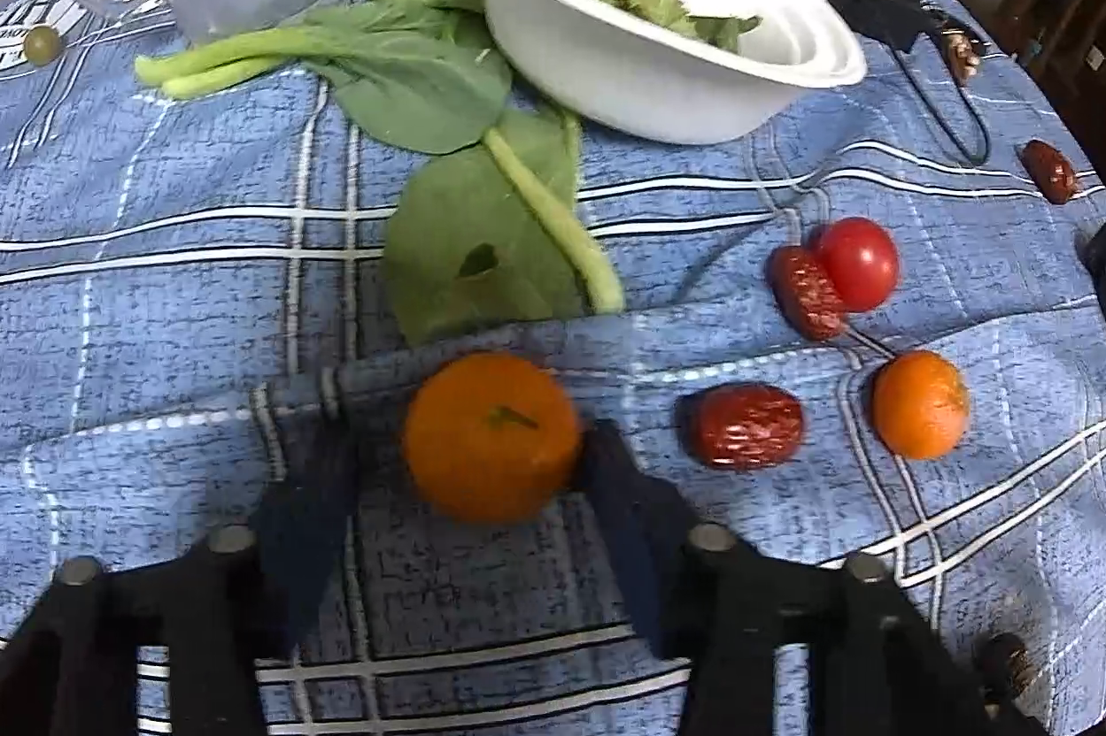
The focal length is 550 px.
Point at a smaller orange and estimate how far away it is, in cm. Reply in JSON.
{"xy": [491, 435], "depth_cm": 9.9}
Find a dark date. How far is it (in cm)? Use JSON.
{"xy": [752, 423], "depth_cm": 11.2}
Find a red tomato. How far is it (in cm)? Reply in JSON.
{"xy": [855, 251], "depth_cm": 13.0}
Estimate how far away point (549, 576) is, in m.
0.107
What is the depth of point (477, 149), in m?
0.164
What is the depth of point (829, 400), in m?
0.128
